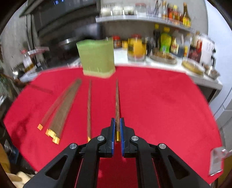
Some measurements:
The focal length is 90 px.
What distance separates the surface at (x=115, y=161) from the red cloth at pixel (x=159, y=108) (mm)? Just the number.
168
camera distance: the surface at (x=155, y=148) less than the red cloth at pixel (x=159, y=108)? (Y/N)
Y
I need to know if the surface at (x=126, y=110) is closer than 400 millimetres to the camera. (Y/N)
Y
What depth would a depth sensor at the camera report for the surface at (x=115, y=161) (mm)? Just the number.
135
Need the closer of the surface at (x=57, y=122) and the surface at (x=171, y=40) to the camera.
surface at (x=57, y=122)
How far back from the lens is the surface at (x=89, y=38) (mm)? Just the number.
693
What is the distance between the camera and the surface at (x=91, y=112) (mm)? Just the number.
221
